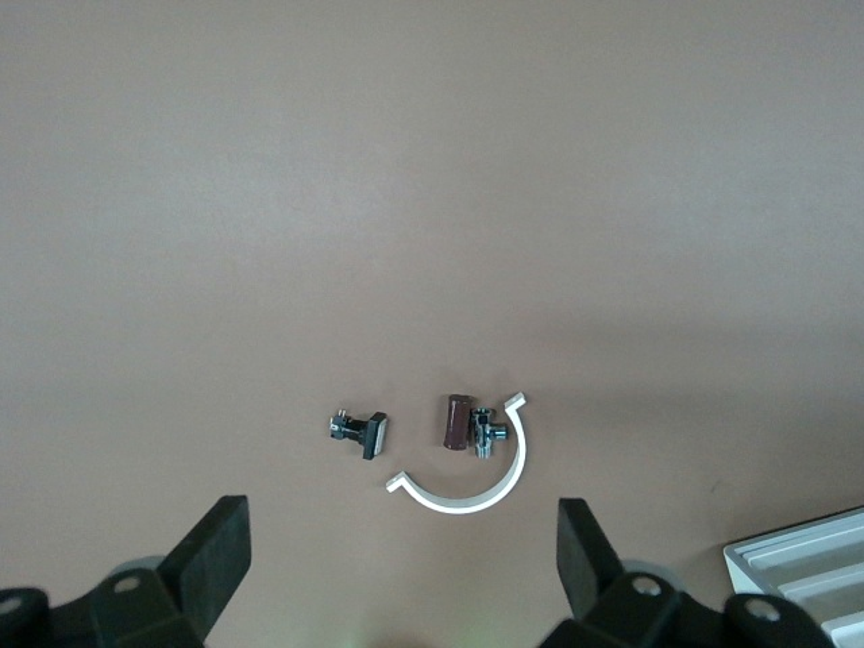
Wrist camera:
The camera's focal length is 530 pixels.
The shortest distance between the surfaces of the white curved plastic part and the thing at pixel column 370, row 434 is 4 cm.
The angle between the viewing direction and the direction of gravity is 8°.
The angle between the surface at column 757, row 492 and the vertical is 90°.
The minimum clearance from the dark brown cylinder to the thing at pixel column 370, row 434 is 7 cm.
